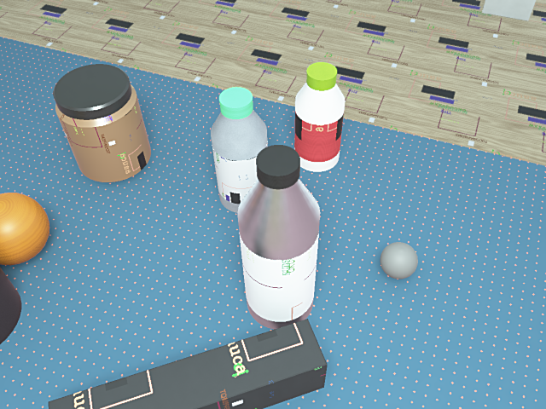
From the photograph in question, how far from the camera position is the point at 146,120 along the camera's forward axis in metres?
0.671

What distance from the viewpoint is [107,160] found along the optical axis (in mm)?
571

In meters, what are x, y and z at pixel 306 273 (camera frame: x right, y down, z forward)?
(0.027, 0.055, 0.430)

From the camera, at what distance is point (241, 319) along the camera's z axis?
49.1 centimetres

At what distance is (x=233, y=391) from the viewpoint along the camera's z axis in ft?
1.314

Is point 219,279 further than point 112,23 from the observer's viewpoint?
No

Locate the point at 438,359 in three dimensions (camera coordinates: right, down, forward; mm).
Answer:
(142, 133, 464)

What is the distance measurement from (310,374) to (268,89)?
6.003 ft

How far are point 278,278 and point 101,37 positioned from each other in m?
2.281

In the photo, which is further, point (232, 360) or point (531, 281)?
point (531, 281)

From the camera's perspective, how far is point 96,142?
0.551m

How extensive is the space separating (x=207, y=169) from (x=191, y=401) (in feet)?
0.937

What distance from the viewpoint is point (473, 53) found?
2.282 metres

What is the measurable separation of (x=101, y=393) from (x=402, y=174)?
15.01 inches

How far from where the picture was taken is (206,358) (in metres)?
0.418

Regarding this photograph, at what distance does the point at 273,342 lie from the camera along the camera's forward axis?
425 millimetres
